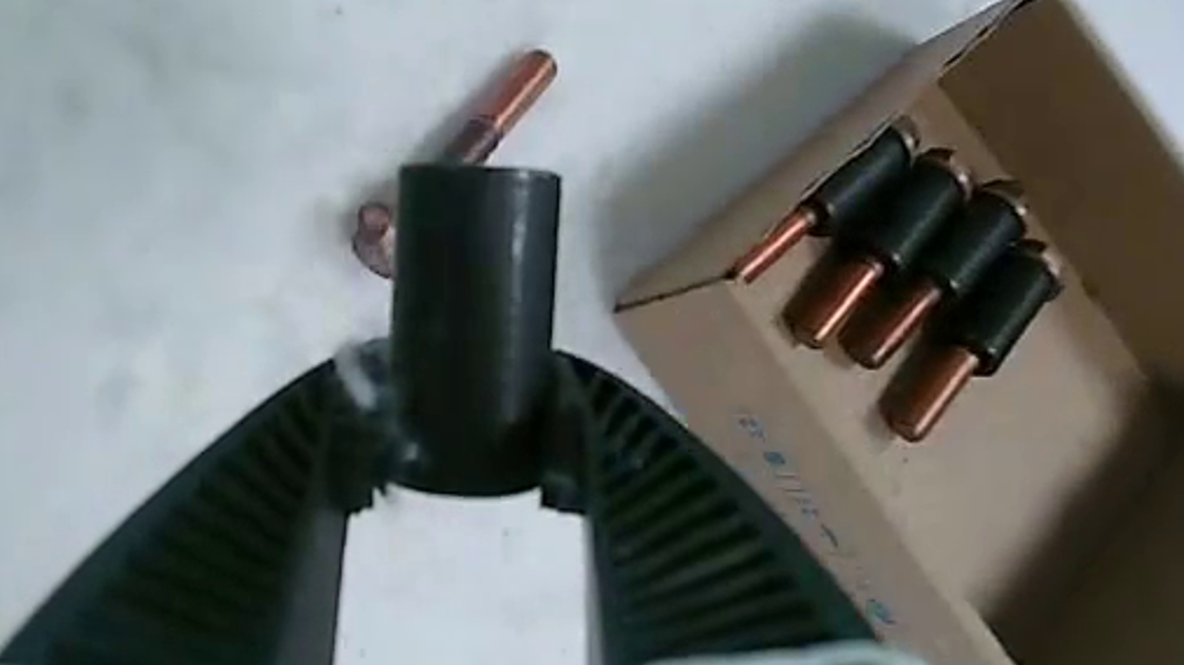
**Question:** How wide is the black sleeve from the gripper's point of view?
**Answer:** 0.019m.

**Question:** which is deeper the copper bolt or the box
Options: the box | the copper bolt
**Answer:** the copper bolt

**Question:** Looking at this picture, how long is the black sleeve?
Options: 0.038m | 0.074m
**Answer:** 0.038m

